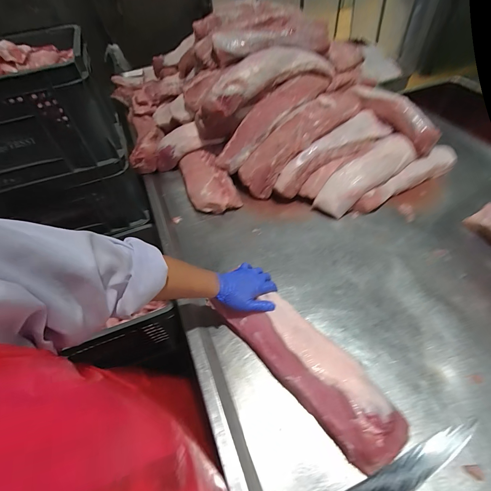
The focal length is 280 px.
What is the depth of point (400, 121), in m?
0.885
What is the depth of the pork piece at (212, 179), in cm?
93.9
